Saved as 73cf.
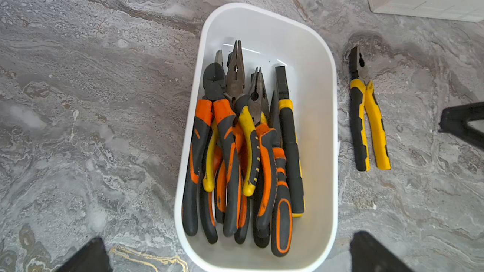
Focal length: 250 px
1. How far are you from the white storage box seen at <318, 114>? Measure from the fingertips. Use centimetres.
22.5 centimetres.
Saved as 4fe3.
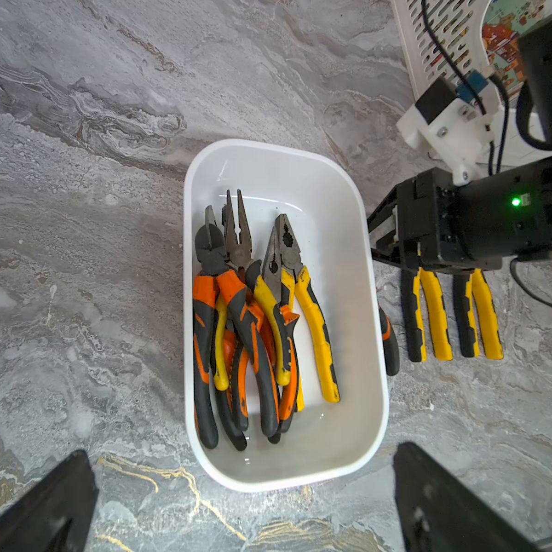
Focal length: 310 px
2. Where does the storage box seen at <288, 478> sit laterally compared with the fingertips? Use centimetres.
Right 3.0 centimetres.
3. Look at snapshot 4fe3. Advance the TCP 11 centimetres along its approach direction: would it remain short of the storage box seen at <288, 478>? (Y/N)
N.
